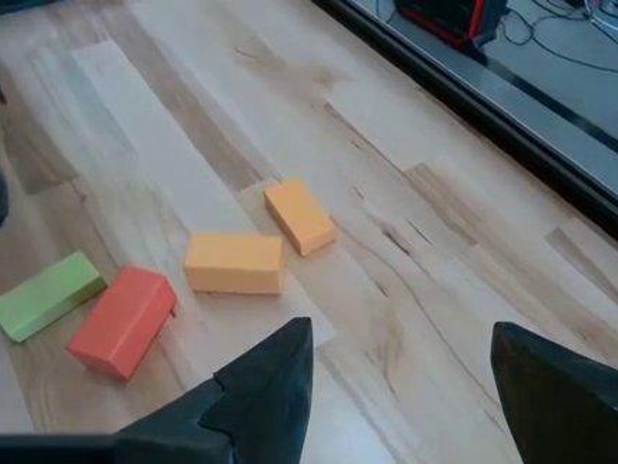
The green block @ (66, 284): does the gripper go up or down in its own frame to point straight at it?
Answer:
The gripper should go down.
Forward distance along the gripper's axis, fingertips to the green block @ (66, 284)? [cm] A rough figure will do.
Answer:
I'd say 18 cm.
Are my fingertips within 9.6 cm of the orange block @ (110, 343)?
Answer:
No
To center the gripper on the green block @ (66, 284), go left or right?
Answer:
Looks like left.
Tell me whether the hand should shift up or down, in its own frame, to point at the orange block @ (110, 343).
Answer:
Move down.
